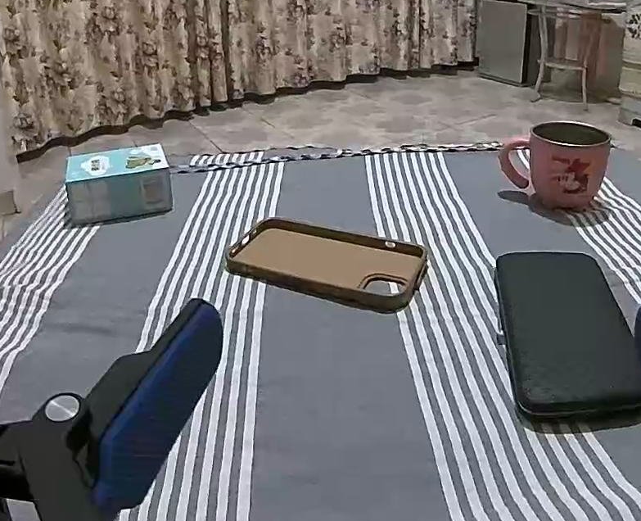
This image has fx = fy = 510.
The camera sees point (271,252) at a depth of 0.4 meters.
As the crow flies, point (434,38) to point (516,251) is 2.8 meters.
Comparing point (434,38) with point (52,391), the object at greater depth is point (434,38).
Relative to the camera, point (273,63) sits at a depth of 2.5 meters.
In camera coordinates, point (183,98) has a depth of 2.3 meters.
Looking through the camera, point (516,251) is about 0.4 meters away.
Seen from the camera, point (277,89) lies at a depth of 2.6 meters.
